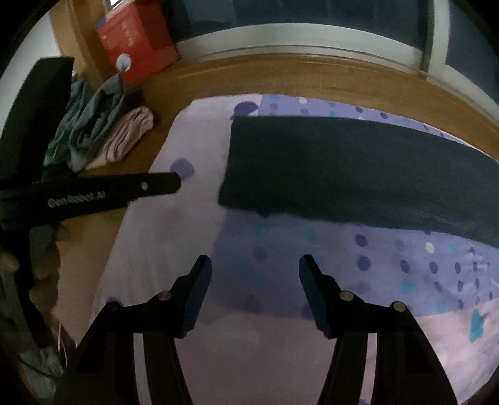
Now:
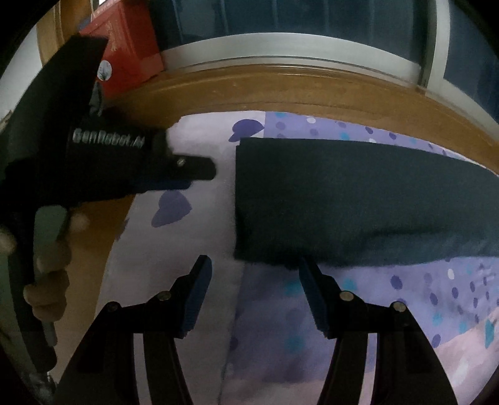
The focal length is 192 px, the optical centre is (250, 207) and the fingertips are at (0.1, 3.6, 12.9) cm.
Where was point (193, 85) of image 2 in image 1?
[204, 73]
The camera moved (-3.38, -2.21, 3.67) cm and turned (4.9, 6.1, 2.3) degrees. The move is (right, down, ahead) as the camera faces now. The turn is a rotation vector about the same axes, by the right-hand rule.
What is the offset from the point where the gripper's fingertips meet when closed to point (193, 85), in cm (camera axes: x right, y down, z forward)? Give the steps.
In image 1: (204, 73)
Lens distortion: too large to triangulate
Depth ≈ 20.2 cm
Right of the camera ≈ -7.3 cm
Down from the camera ≈ -15.7 cm
Offset = (right, down, depth) - fingertips = (-7.3, -15.7, 20.2) - (0.1, 3.6, 12.9) = (-7.4, -19.3, 7.3) cm
If I closed now, would that point be between the fingertips? no
